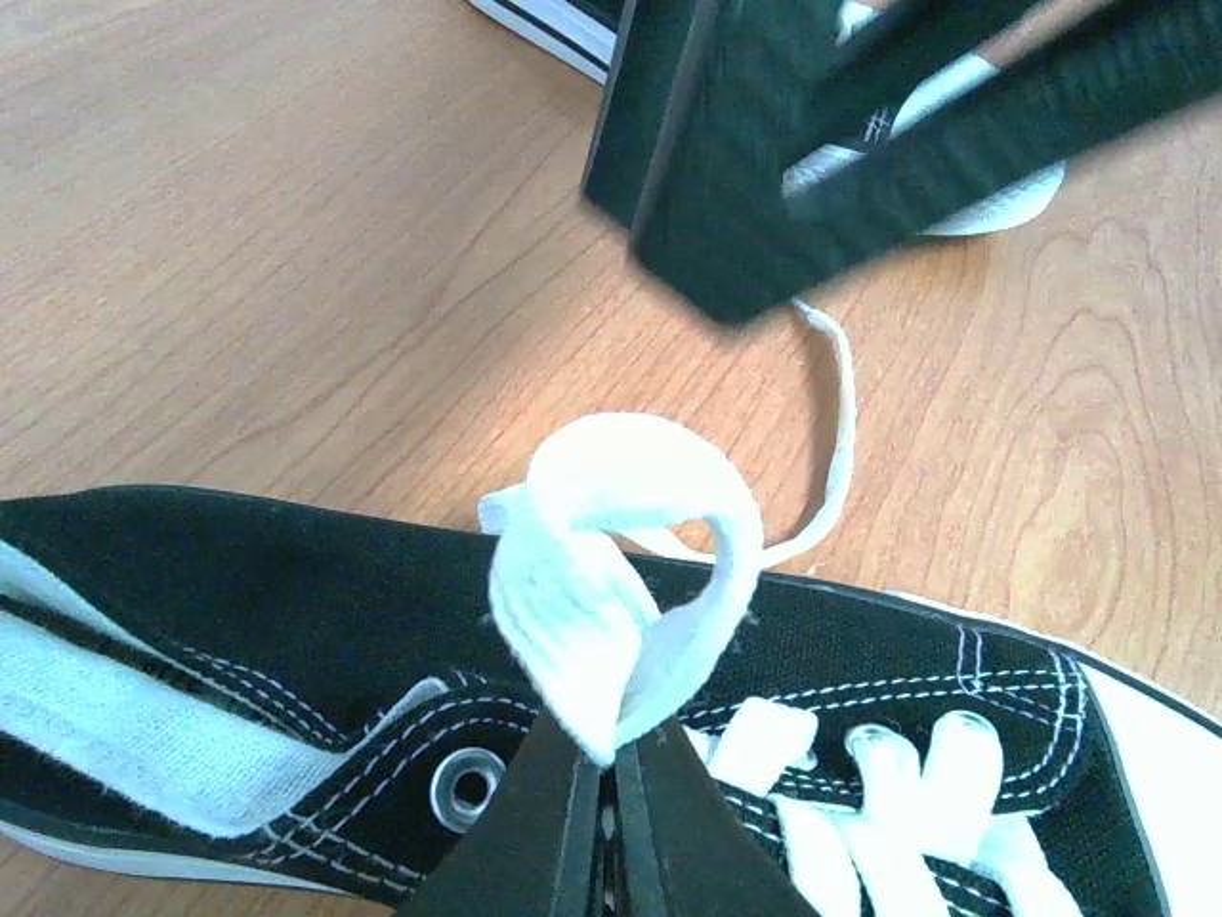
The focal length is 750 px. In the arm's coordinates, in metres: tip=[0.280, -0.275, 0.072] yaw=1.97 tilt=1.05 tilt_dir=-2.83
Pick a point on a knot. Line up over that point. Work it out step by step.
Knot: pixel (613, 663)
Where the gripper would land: (609, 731)
Error right in the image ≈ -0.004 m
Error up in the image ≈ -0.001 m
Image right, in the arm's axes = (cos(yaw), sin(yaw)) = (cos(1.97), sin(1.97)) = (-0.389, 0.921)
Image up, in the arm's axes = (-sin(yaw), cos(yaw)) = (-0.921, -0.389)
Move = error right × image right + error up × image up = -0.004 × (-0.389, 0.921) + (-0.001) × (-0.921, -0.389) = (0.002, -0.003) m
Target = tip + move = (0.280, -0.275) + (0.002, -0.003) = (0.282, -0.278) m
Distance to move = √(0.002² + (-0.003)²) = 0.004 m
Lined up to begin with (within 0.02 m)? 0.004 < 0.02, so yes
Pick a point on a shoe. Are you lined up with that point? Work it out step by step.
Shoe: pixel (575, 29)
Where the gripper would land: (609, 731)
Error right in the image ≈ -0.005 m
Error up in the image ≈ 0.266 m
Image right, in the arm's axes = (cos(yaw), sin(yaw)) = (cos(1.97), sin(1.97)) = (-0.389, 0.921)
Image up, in the arm's axes = (-sin(yaw), cos(yaw)) = (-0.921, -0.389)
Move = error right × image right + error up × image up = -0.005 × (-0.389, 0.921) + 0.266 × (-0.921, -0.389) = (-0.243, -0.108) m
Target = tip + move = (0.280, -0.275) + (-0.243, -0.108) = (0.037, -0.383) m
Distance to move = √((-0.243)² + (-0.108)²) = 0.266 m
Lined up (within 0.02 m)? 0.266 ≥ 0.02, so no
